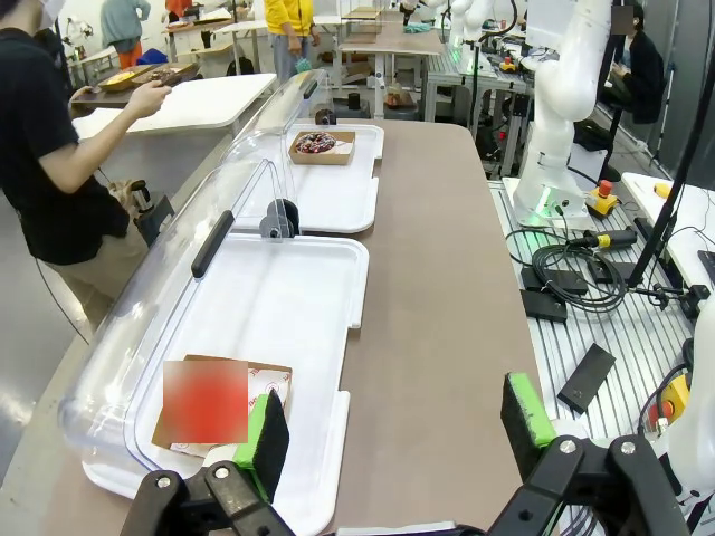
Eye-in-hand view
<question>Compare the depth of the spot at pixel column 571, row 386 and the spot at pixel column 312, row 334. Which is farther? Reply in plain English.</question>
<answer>The more distant is the spot at pixel column 571, row 386.</answer>
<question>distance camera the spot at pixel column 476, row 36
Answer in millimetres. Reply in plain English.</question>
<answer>It's 2001 millimeters away.</answer>
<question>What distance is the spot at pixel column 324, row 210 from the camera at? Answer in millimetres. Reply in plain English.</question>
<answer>750 millimeters or so.</answer>
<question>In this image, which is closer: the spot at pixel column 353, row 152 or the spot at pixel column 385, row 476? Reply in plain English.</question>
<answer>The spot at pixel column 385, row 476 is closer to the camera.</answer>
